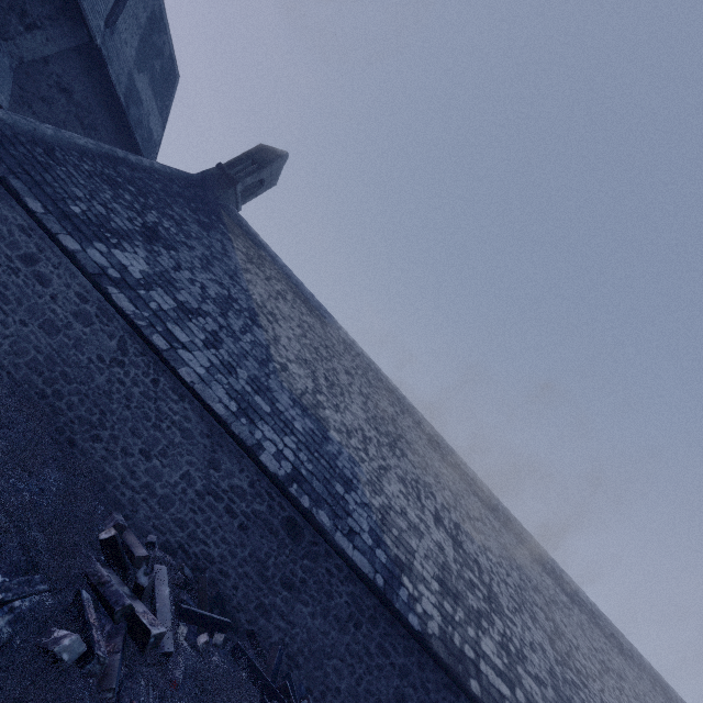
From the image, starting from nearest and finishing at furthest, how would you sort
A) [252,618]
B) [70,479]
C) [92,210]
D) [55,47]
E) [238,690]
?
1. [238,690]
2. [70,479]
3. [252,618]
4. [92,210]
5. [55,47]

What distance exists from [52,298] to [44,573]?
19.1ft

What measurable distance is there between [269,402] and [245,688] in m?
5.46

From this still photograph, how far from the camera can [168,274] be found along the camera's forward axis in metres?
9.77

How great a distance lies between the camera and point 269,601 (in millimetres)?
7387

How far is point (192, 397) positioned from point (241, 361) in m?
1.82

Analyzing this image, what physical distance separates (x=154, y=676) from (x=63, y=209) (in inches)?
383

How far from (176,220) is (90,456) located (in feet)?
26.7

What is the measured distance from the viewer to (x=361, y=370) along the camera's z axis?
1495 cm

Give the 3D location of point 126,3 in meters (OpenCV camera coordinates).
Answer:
(-7.63, -11.81, 11.95)

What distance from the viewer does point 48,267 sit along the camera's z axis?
309 inches

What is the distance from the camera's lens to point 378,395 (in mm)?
14484

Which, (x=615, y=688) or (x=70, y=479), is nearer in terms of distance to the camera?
(x=70, y=479)

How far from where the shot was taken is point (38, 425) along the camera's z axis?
6.71 meters

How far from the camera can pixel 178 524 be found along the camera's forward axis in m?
7.30

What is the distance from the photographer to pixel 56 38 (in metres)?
9.84

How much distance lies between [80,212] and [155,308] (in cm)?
324

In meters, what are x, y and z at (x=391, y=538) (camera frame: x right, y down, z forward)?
(1.05, 4.89, 9.18)

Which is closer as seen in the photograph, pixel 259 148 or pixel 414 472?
pixel 414 472

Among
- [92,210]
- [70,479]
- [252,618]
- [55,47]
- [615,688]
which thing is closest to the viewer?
[70,479]

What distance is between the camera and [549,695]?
380 inches

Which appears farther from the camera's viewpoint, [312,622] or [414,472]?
[414,472]

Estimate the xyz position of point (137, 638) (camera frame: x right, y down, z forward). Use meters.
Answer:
(-2.71, 3.65, 4.46)
